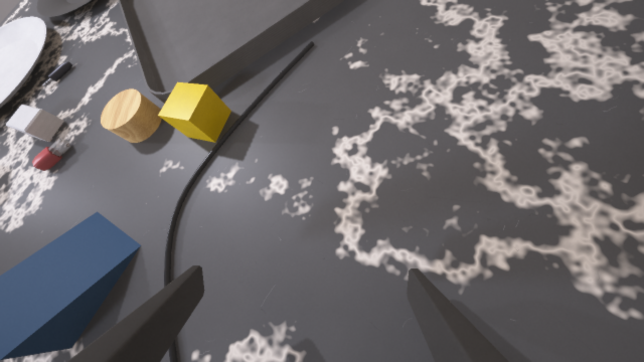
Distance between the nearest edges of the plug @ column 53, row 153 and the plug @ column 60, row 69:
0.127 m
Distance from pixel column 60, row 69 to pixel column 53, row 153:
0.146 m
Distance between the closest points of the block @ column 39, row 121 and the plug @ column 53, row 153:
0.026 m
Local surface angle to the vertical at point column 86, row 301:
0°
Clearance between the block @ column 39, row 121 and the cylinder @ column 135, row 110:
0.100 m
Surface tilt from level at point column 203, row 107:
89°
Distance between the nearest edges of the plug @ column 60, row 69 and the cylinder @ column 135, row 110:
0.168 m
